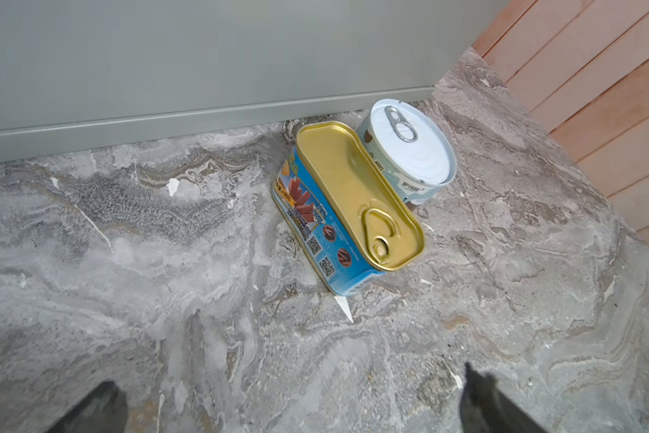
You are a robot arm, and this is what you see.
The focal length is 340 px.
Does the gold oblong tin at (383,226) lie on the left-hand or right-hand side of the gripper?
right
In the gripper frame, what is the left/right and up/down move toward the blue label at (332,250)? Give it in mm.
right by 28 millimeters, down by 35 millimeters
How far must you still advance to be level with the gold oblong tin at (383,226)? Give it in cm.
about 12.0 centimeters
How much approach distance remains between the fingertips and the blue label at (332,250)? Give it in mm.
about 116 millimeters
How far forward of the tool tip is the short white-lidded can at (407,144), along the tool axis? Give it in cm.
about 17.5 centimeters
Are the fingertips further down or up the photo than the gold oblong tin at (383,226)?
down
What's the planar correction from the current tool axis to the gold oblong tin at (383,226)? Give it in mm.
right by 60 millimeters, down by 21 millimeters
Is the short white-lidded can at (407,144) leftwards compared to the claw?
nope
